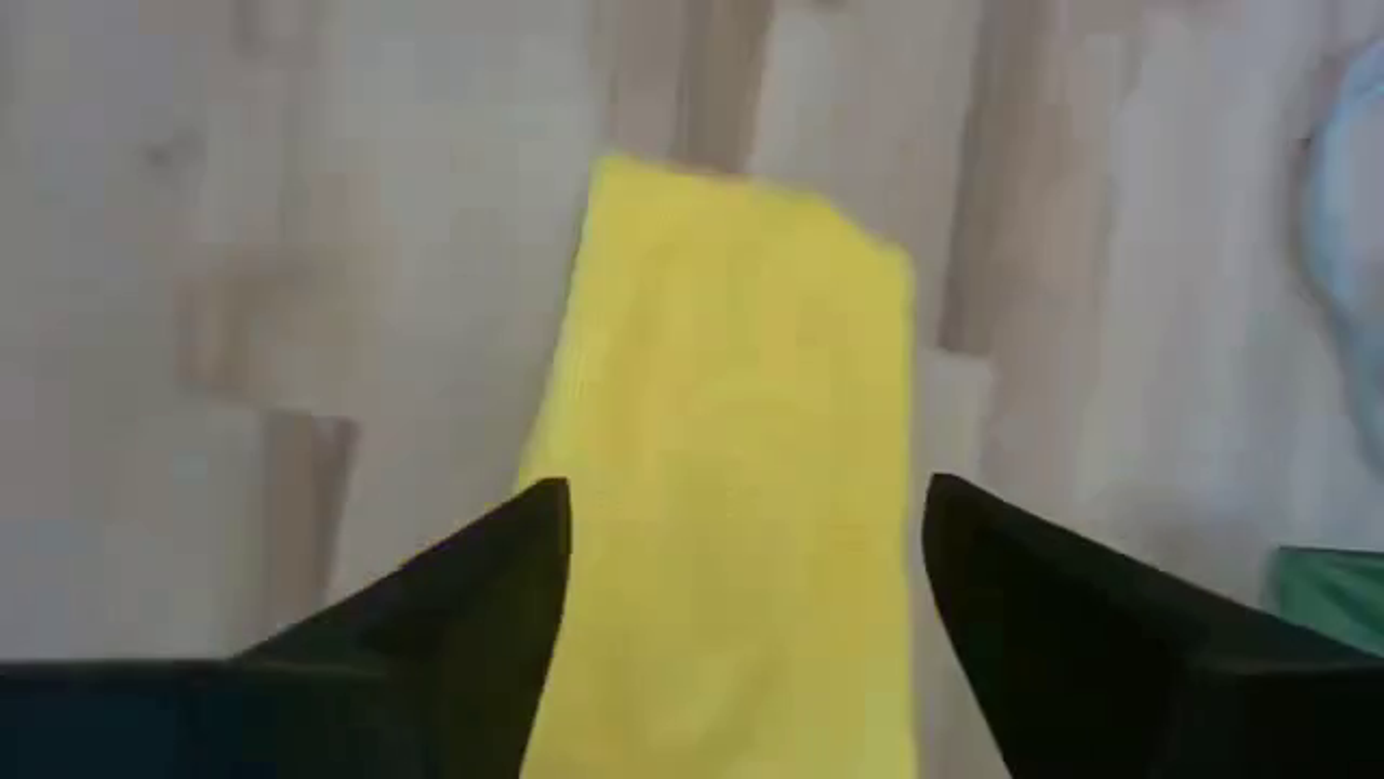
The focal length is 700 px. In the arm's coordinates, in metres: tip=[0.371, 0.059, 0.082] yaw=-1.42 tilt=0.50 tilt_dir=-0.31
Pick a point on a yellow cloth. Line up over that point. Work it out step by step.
Yellow cloth: at (723, 431)
Where the gripper would land: (653, 484)
Error right in the picture ≈ 0.019 m
Error up in the picture ≈ 0.014 m
Picture right, in the arm's axes = (cos(yaw), sin(yaw)) = (cos(-1.42), sin(-1.42)) = (0.150, -0.989)
Picture up, in the arm's axes = (-sin(yaw), cos(yaw)) = (0.989, 0.150)
Move = error right * picture right + error up * picture up = 0.019 * (0.150, -0.989) + 0.014 * (0.989, 0.150) = (0.017, -0.017) m
Target = tip + move = (0.371, 0.059) + (0.017, -0.017) = (0.388, 0.042) m
Length of the move = sqrt(0.017^2 + (-0.017)^2) = 0.024 m
Lined up before moving (within 0.02 m)? 0.024 >= 0.02, so no
